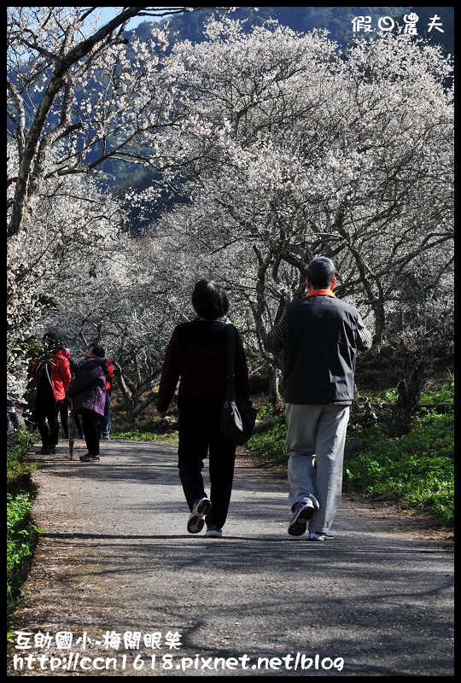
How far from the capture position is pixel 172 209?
38938 millimetres

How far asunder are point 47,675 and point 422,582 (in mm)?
2386

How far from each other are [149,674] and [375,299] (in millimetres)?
12110

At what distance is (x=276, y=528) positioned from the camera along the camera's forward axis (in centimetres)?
739

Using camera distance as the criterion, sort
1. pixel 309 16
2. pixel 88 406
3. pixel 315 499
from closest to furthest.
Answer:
pixel 315 499 → pixel 88 406 → pixel 309 16

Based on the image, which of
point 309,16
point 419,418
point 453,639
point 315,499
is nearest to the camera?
point 453,639

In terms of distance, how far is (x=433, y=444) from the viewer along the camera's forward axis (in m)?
12.2

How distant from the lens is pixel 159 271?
3450cm

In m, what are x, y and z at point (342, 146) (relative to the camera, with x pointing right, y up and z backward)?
(2.38, 4.14, -17.84)

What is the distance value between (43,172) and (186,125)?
197 inches

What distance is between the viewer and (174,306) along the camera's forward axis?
32469mm

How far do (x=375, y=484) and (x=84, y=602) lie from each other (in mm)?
6812

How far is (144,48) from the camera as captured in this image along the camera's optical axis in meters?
15.6

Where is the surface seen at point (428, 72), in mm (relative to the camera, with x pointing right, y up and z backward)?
(4872, 6612, -20625)

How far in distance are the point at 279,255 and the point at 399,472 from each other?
6.55 m

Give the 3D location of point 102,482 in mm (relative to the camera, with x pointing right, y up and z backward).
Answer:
(-1650, -1814, -10789)

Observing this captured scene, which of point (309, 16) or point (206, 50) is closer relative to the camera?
point (206, 50)

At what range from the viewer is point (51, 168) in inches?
534

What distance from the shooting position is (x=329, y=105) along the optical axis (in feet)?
61.9

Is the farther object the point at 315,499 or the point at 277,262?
the point at 277,262

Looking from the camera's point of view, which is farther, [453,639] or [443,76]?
[443,76]

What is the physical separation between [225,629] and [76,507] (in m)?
4.82

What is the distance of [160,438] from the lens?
26.7m
